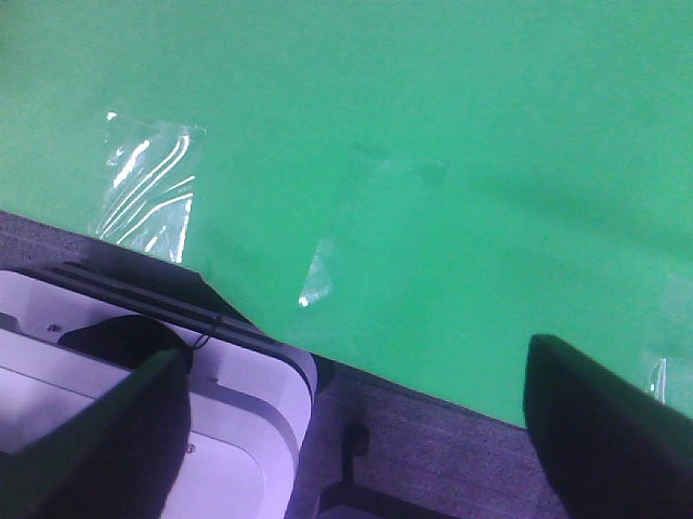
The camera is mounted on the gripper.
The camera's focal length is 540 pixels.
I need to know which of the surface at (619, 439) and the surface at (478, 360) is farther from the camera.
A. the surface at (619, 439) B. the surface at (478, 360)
B. the surface at (478, 360)
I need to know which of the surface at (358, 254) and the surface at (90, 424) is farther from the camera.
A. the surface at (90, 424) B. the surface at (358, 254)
B. the surface at (358, 254)
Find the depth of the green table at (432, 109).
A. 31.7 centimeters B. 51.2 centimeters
A. 31.7 centimeters
